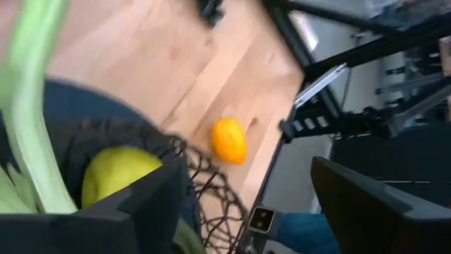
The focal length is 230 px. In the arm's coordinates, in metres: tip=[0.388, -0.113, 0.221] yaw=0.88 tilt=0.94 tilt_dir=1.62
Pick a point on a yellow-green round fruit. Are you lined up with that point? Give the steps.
Yellow-green round fruit: pixel (121, 164)
Going straight down, the gripper lands at: (101, 176)
Error right in the picture ≈ -0.012 m, after correcting for the viewing angle (in raw pixels, the point is right of the landing spot)
Error up in the picture ≈ 0.008 m
Picture right, in the arm's axes = (cos(yaw), sin(yaw)) = (cos(0.88), sin(0.88)) = (0.637, 0.771)
Picture up, in the arm's axes = (-sin(yaw), cos(yaw)) = (-0.771, 0.637)
Move = error right × picture right + error up × picture up = -0.012 × (0.637, 0.771) + 0.008 × (-0.771, 0.637) = (-0.014, -0.004) m
Goal = tip + move = (0.388, -0.113) + (-0.014, -0.004) = (0.374, -0.117) m
Length of the move = √((-0.014)² + (-0.004)²) = 0.015 m
Lined up (within 0.02 m)? 0.015 < 0.02, so yes
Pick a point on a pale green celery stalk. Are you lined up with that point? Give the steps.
Pale green celery stalk: pixel (22, 74)
Going straight down, the gripper lands at: (101, 176)
Error right in the picture ≈ -0.085 m
Error up in the picture ≈ 0.048 m
Picture right, in the arm's axes = (cos(yaw), sin(yaw)) = (cos(0.88), sin(0.88)) = (0.637, 0.771)
Picture up, in the arm's axes = (-sin(yaw), cos(yaw)) = (-0.771, 0.637)
Move = error right × picture right + error up × picture up = -0.085 × (0.637, 0.771) + 0.048 × (-0.771, 0.637) = (-0.091, -0.035) m
Goal = tip + move = (0.388, -0.113) + (-0.091, -0.035) = (0.297, -0.148) m
Length of the move = √((-0.091)² + (-0.035)²) = 0.097 m
Lined up (within 0.02 m)? 0.097 ≥ 0.02, so no
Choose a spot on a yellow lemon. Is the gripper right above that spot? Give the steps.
Yellow lemon: pixel (227, 131)
Going straight down, the gripper lands at: (101, 176)
Error right in the picture ≈ 0.158 m
Error up in the picture ≈ 0.070 m
Picture right, in the arm's axes = (cos(yaw), sin(yaw)) = (cos(0.88), sin(0.88)) = (0.637, 0.771)
Picture up, in the arm's axes = (-sin(yaw), cos(yaw)) = (-0.771, 0.637)
Move = error right × picture right + error up × picture up = 0.158 × (0.637, 0.771) + 0.070 × (-0.771, 0.637) = (0.047, 0.166) m
Goal = tip + move = (0.388, -0.113) + (0.047, 0.166) = (0.435, 0.053) m
Length of the move = √(0.047² + 0.166²) = 0.173 m
Lined up (within 0.02 m)? 0.173 ≥ 0.02, so no
